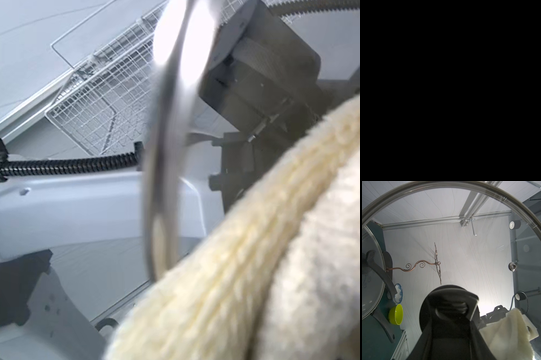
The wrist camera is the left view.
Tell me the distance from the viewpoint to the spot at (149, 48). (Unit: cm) 57.6
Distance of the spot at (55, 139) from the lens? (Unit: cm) 66.2
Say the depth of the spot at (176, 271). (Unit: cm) 7.8
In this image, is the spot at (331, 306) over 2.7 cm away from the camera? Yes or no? Yes
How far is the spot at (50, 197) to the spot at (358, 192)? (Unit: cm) 25.1
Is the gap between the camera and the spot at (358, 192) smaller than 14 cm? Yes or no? Yes
